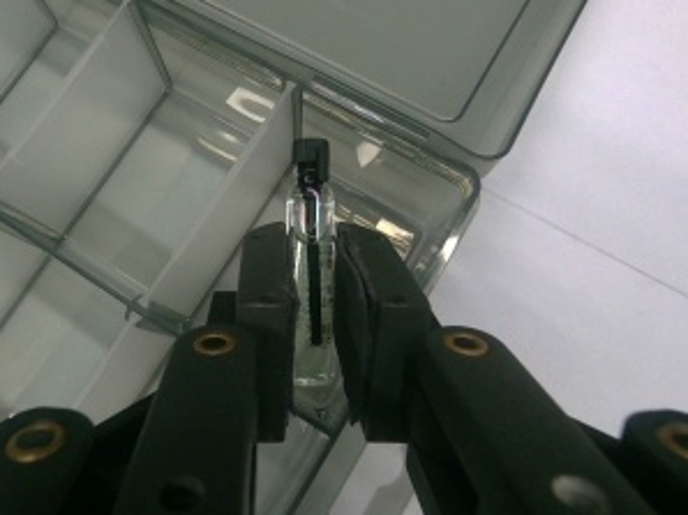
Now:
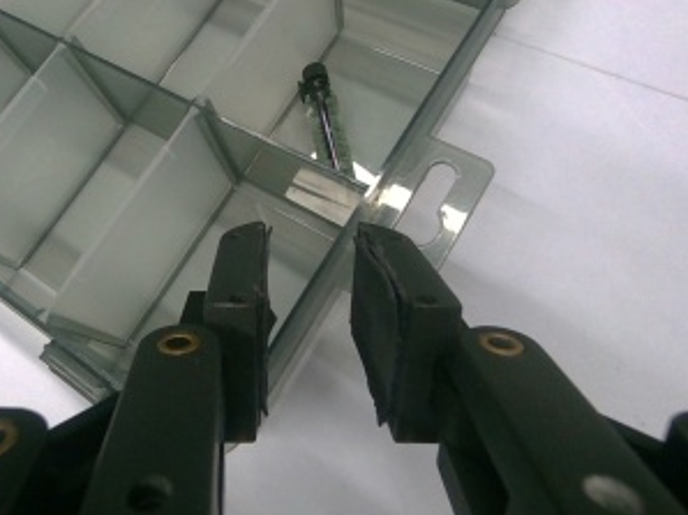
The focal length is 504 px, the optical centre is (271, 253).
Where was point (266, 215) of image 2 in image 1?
hidden
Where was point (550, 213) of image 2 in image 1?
hidden
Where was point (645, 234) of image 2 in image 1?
[590, 412]
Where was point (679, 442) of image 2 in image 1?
on the gripper
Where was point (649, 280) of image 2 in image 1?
hidden
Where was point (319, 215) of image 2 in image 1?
hidden
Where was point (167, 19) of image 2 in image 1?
[101, 136]
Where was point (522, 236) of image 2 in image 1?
hidden
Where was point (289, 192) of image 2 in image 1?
hidden
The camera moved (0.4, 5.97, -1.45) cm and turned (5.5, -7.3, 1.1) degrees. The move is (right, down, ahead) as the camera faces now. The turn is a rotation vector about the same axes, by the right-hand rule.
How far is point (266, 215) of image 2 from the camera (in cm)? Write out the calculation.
In image 1: hidden, so can't triangulate
Estimated depth: about 15.5 cm
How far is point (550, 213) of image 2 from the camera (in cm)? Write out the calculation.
In image 1: hidden, so can't triangulate
Estimated depth: about 14.1 cm
